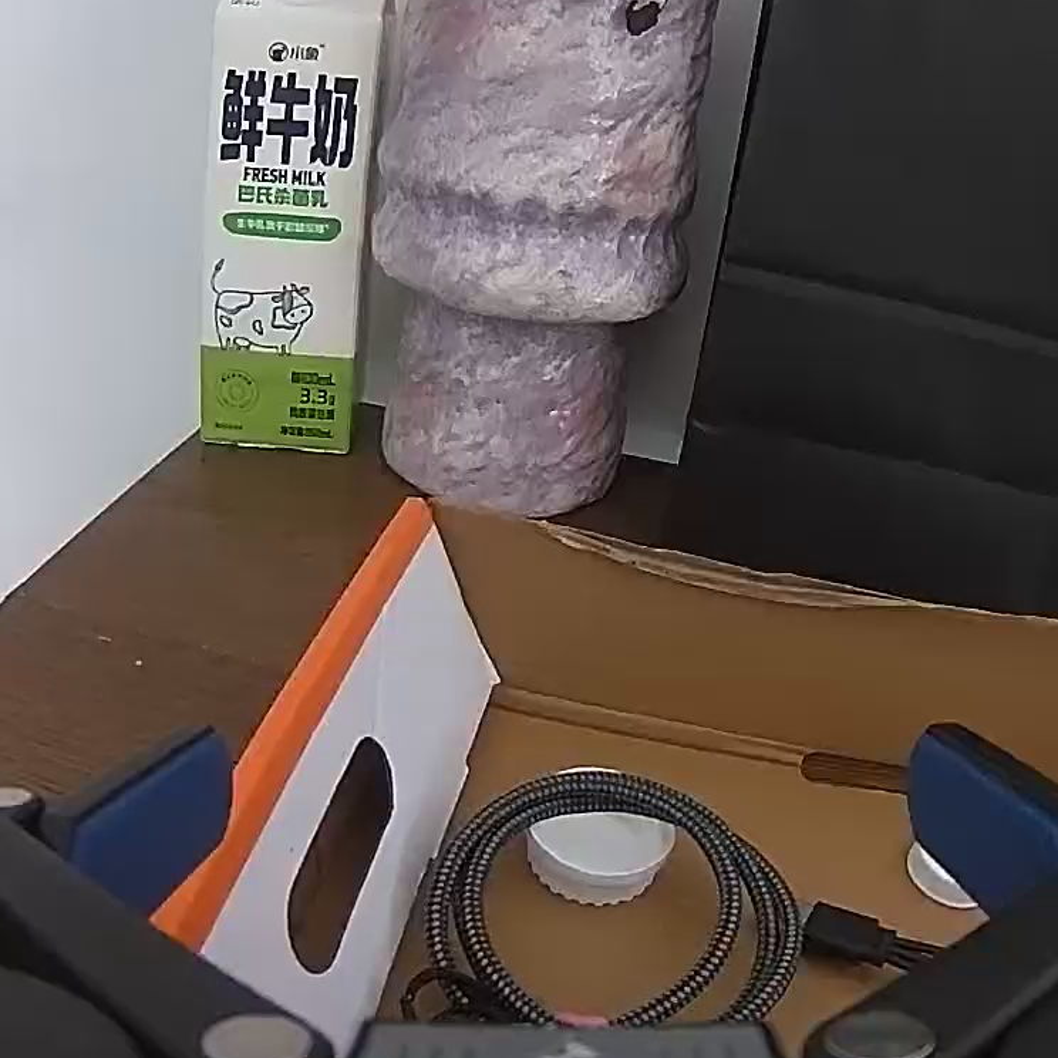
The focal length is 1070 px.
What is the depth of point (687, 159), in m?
0.40
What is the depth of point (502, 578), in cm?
31.3
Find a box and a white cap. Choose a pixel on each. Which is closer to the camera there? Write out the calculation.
Box: pixel (866, 644), depth ≈ 30.3 cm
White cap: pixel (599, 851), depth ≈ 26.3 cm
Comparison: 26.3 < 30.3
Closer: white cap
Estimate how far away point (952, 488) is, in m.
0.40
